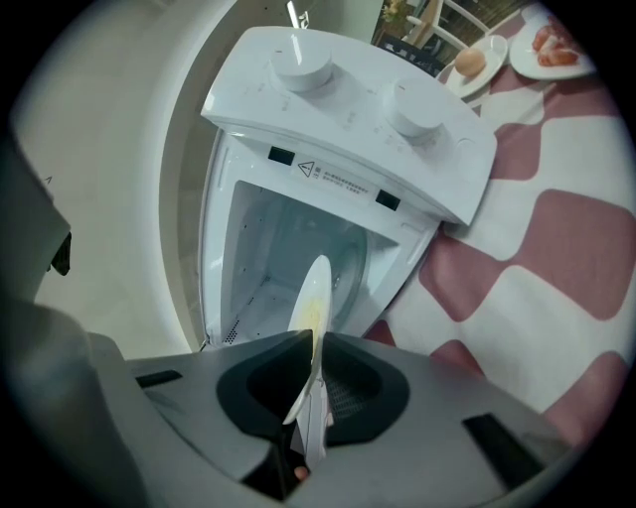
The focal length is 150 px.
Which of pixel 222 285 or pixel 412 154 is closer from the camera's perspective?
pixel 412 154

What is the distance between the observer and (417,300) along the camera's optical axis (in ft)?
0.477

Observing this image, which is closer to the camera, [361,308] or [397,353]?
[397,353]

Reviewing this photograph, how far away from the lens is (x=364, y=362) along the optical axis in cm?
6.1

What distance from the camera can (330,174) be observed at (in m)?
0.109

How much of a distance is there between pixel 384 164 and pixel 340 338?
113mm

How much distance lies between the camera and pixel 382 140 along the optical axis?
0.237 feet

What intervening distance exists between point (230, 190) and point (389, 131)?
13.6cm

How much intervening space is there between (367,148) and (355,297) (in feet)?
0.565

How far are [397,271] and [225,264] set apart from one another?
0.196 meters

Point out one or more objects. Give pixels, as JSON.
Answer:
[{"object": "egg", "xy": [473, 63]}, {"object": "plate", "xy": [314, 294]}]

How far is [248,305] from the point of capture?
1.101 feet

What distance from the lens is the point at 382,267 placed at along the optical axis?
159mm

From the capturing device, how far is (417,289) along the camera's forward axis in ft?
0.496

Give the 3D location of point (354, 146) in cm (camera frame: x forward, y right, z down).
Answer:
(7.7, 2.2, -6.4)

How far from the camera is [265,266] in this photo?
0.410m

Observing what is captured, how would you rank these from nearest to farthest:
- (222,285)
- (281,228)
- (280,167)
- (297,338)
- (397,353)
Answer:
(397,353) < (297,338) < (280,167) < (222,285) < (281,228)

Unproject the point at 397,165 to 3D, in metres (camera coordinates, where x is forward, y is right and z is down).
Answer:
(0.079, 0.050, -0.055)
